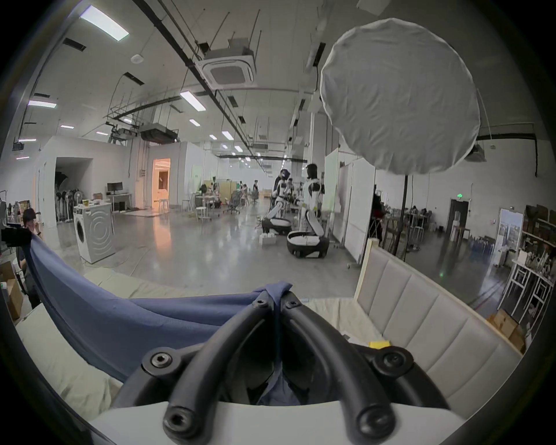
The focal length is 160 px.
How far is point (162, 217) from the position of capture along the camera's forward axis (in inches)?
187.38

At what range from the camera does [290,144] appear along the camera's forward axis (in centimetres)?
668.6

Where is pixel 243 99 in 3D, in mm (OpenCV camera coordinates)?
(-1364, -4914, 5267)

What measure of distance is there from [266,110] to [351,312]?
24.139 ft

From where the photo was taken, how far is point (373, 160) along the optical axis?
774 mm

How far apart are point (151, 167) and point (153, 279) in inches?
255.46

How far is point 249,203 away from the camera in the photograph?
6603 mm

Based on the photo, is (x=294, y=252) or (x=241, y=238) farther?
(x=241, y=238)

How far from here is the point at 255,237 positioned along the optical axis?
359.6 cm

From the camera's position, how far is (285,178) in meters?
3.769

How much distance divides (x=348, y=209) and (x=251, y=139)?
585.4 cm

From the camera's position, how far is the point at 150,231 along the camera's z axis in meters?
3.299

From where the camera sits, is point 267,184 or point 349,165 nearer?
point 349,165

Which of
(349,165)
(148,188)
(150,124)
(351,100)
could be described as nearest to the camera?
(351,100)

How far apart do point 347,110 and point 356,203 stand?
228.4cm

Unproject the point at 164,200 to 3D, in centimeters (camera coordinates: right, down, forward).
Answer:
(-454.9, -87.5, 551.8)

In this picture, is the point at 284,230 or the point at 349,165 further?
the point at 284,230

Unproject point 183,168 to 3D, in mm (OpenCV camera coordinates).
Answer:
(-3815, -2193, 5659)

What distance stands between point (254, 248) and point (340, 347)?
9.778 feet

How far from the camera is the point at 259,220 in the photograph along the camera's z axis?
5343mm

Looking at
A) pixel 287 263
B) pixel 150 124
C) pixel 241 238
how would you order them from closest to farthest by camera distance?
1. pixel 287 263
2. pixel 241 238
3. pixel 150 124

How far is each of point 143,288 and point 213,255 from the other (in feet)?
5.908

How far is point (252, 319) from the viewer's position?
2.94 inches
